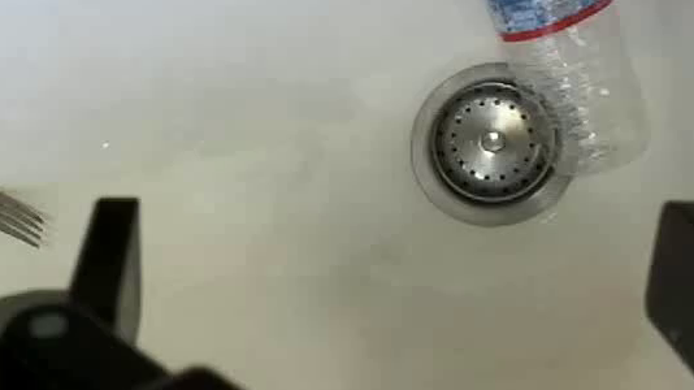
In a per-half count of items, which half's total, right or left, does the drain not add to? left
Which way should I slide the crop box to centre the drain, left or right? right
